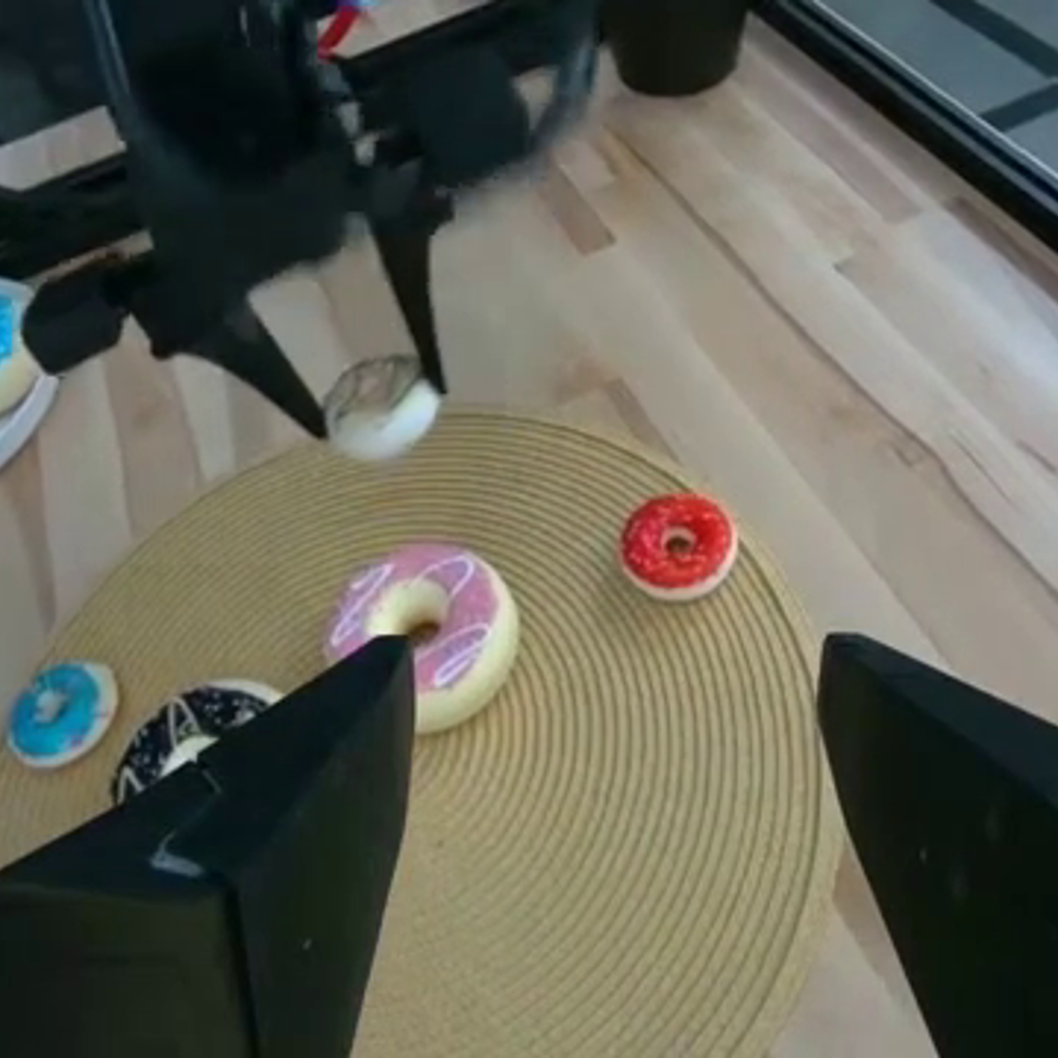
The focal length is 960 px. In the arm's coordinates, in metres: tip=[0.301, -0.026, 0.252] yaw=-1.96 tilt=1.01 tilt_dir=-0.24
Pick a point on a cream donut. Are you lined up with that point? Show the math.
Cream donut: pixel (430, 586)
Where the gripper would land if lowered vertically: (762, 1035)
Offset right in the picture ≈ -0.116 m
Offset up in the picture ≈ 0.169 m
Picture right, in the arm's axes = (cos(yaw), sin(yaw)) = (cos(-1.96), sin(-1.96)) = (-0.379, -0.925)
Picture up, in the arm's axes = (-sin(yaw), cos(yaw)) = (0.925, -0.379)
Move = offset right * picture right + offset up * picture up = -0.116 * (-0.379, -0.925) + 0.169 * (0.925, -0.379) = (0.200, 0.043) m
New position = tip + move = (0.301, -0.026) + (0.200, 0.043) = (0.501, 0.017) m
Distance to move = sqrt(0.200^2 + 0.043^2) = 0.205 m
Lined up (within 0.02 m)? 0.205 >= 0.02, so no
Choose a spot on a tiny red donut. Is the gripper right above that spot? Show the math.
Tiny red donut: pixel (680, 545)
Where the gripper would land if lowered vertically: (762, 1035)
Offset right in the picture ≈ -0.011 m
Offset up in the picture ≈ 0.187 m
Picture right, in the arm's axes = (cos(yaw), sin(yaw)) = (cos(-1.96), sin(-1.96)) = (-0.379, -0.925)
Picture up, in the arm's axes = (-sin(yaw), cos(yaw)) = (0.925, -0.379)
Move = offset right * picture right + offset up * picture up = -0.011 * (-0.379, -0.925) + 0.187 * (0.925, -0.379) = (0.177, -0.061) m
New position = tip + move = (0.301, -0.026) + (0.177, -0.061) = (0.478, -0.087) m
Distance to move = sqrt(0.177^2 + (-0.061)^2) = 0.187 m
Lined up (within 0.02 m)? 0.187 >= 0.02, so no
